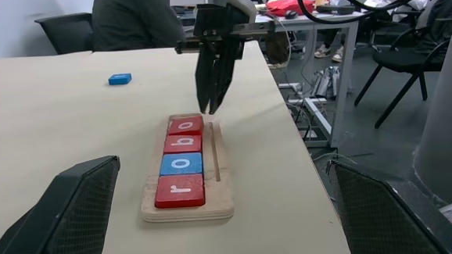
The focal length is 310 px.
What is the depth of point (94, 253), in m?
0.08
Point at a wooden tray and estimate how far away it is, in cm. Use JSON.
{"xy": [218, 206], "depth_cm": 18.7}
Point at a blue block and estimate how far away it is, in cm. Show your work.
Location: (184, 162)
Opposite edges: (161, 165), (202, 162)
Apparent size = √((202 - 161)² + (165 - 162)²) = 41 px
Actual size ≈ 3.0 cm
Distance from the camera = focal length × actual size / apparent size = 310 × 3.0 / 41 = 22.7 cm
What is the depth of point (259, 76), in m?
0.44
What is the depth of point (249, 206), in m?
0.20
